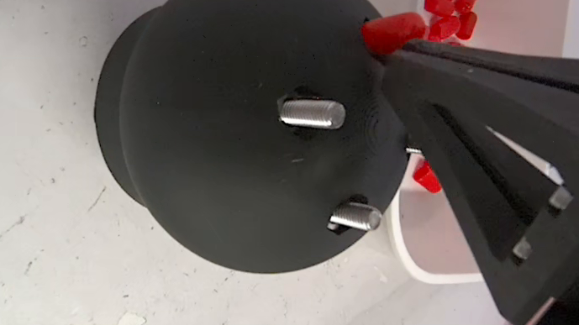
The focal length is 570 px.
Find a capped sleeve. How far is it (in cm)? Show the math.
Location: (392, 31)
Endpoints: (365, 42), (425, 22)
Size in pixels = √((425 − 365)² + (42 − 22)²) = 63 px
Real size ≈ 2.0 cm
Distance from the camera = focal length × real size ÷ size in pixels = 570 × 2.0 ÷ 63 = 18.1 cm
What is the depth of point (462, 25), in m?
0.41
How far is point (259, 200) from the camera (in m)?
0.19
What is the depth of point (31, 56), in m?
0.24
